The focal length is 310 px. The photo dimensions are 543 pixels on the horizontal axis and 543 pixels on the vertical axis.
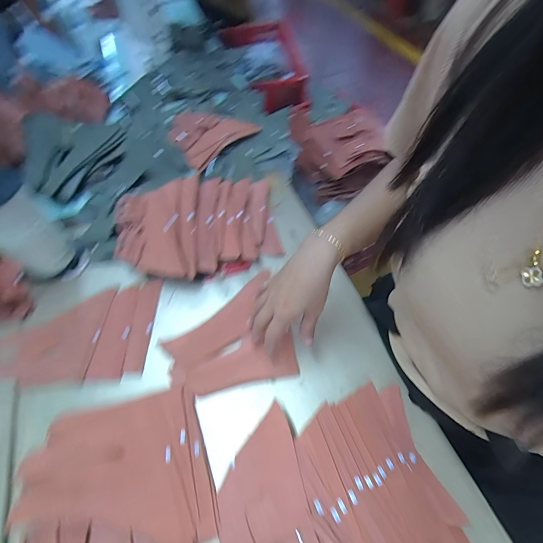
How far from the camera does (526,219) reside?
19.4 centimetres

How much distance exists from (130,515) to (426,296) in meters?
0.382

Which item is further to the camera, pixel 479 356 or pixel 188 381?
pixel 188 381

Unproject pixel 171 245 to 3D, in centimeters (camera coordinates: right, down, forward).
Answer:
(-16.2, -4.2, 50.6)

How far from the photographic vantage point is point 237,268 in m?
0.540

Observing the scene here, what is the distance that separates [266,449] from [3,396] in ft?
1.308

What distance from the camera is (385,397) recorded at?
0.417m

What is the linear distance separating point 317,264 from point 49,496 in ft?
1.255

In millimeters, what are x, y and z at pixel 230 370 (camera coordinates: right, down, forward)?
(-58, 141, 446)

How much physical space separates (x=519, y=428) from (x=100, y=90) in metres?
1.012

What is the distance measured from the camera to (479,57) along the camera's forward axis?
20.5cm

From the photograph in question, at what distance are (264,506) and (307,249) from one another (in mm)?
281

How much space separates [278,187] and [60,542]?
1.979 ft

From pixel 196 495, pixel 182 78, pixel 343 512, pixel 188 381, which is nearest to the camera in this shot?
pixel 343 512

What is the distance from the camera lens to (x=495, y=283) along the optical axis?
0.694ft

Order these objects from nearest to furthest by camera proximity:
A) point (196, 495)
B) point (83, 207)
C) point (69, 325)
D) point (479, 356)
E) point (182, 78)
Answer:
point (479, 356), point (196, 495), point (69, 325), point (83, 207), point (182, 78)

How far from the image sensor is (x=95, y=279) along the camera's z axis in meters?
0.564

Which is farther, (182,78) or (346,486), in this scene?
(182,78)

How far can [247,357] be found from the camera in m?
0.452

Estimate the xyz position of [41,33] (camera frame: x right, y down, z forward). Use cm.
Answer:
(-64.0, -66.3, 87.6)

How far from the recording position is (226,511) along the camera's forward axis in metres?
0.344

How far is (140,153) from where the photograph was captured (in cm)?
62.1

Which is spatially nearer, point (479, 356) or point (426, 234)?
point (479, 356)
